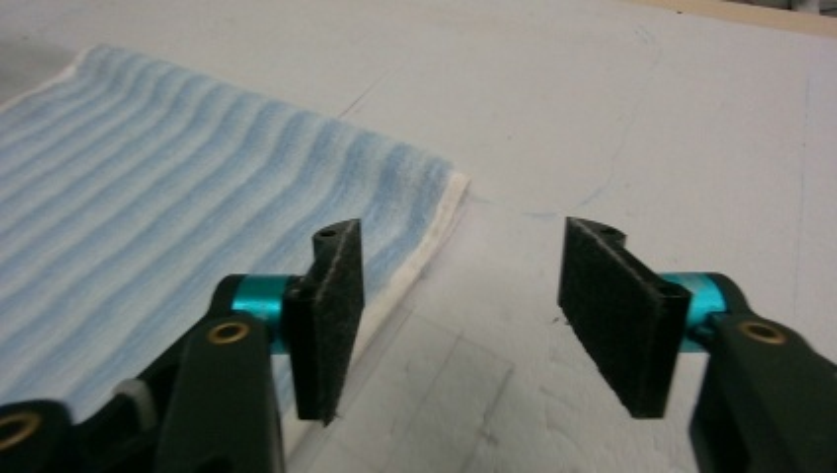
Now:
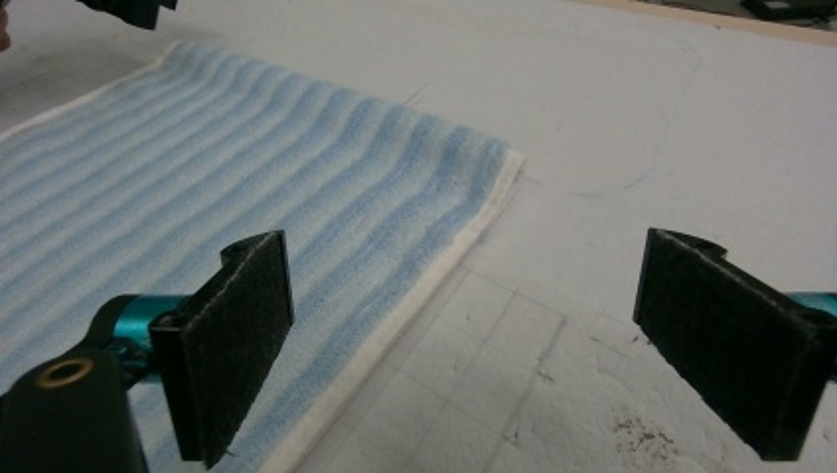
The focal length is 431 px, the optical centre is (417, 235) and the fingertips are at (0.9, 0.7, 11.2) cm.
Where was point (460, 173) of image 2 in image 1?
[399, 199]
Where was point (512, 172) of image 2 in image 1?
[455, 197]
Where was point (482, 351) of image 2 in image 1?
[421, 411]
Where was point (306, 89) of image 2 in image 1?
[233, 102]
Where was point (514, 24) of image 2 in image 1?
[463, 17]
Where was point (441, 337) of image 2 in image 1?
[376, 396]
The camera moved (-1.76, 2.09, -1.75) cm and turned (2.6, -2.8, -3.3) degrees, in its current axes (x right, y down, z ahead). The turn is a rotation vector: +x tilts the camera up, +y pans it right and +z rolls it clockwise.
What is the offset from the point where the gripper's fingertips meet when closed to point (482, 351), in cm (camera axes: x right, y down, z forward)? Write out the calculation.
Same point in image 1: (421, 411)
Lens distortion: small
With the camera's turn undone = (421, 411) rotated by (-2.6, 2.8, 3.3) degrees = (431, 435)
Disparity in y = 435 − 351 = 84 px
Pixels from centre = 435 − 235 = 200 px
Depth = (focal length × move down − pixels from centre × move ahead) / disparity = (431 × 2.09 − 200 × (-1.75)) / 84 = (900.79 − (-350)) / 84 = 1250.79 / 84 = 14.9 cm
Right of the camera = (x − centre x) × depth / focal length = (482 − 417) × 14.9 / 431 = 2.2 cm
Down from the camera = (y − centre y) × depth / focal length = (351 − 235) × 14.9 / 431 = 4.0 cm
From the fingertips = (right, down, depth) − fingertips = (2.2, 4.0, 14.9) − (0.9, 0.7, 11.2) = (1.3, 3.3, 3.7) cm
Is that point where the fingertips would close? no
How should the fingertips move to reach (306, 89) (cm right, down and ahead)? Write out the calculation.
Same point in image 1: (233, 102)
Lens distortion: small
With the camera's turn undone = (233, 102) rotated by (-2.6, 2.8, 3.3) degrees = (267, 116)
Disparity in x = 267 − 306 = -39 px
Pixels from centre = 267 − 417 = -150 px
Depth = (focal length × move right − pixels from centre × move ahead) / disparity = (431 × (-1.76) − (-150) × (-1.75)) / (-39) = (-758.56 − 262.5) / (-39) = -1021.06 / (-39) = 26.2 cm
Right of the camera = (x − centre x) × depth / focal length = (306 − 417) × 26.2 / 431 = -6.7 cm
Down from the camera = (y − centre y) × depth / focal length = (89 − 235) × 26.2 / 431 = -8.9 cm
From the fingertips = (right, down, depth) − fingertips = (-6.7, -8.9, 26.2) − (0.9, 0.7, 11.2) = (-7.6, -9.6, 15.0) cm
Is that point where the fingertips would close? no
